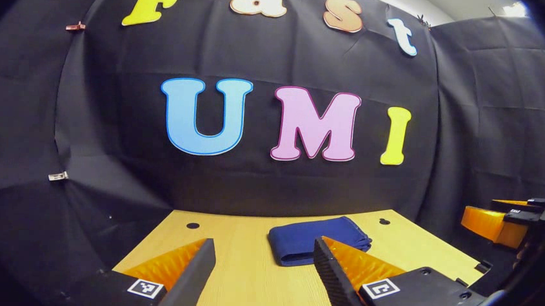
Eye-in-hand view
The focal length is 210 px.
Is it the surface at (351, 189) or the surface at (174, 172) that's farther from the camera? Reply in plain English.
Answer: Checking the surface at (351, 189) against the surface at (174, 172), the farther from the camera turns out to be the surface at (351, 189).
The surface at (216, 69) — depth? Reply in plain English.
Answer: The camera is separated from the surface at (216, 69) by 69.7 cm.
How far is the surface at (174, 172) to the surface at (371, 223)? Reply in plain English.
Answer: A straight line from the surface at (174, 172) to the surface at (371, 223) would be 92.0 cm long.
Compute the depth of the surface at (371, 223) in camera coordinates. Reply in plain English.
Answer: Seen from the camera, the surface at (371, 223) lies at a depth of 84.9 cm.
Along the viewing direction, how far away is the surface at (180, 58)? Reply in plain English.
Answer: Measured from the camera, the surface at (180, 58) is 65.8 cm away.
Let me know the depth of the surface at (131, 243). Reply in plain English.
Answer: The camera is separated from the surface at (131, 243) by 72.1 cm.
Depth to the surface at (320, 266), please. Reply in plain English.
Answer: The image puts the surface at (320, 266) at a depth of 12.5 cm.
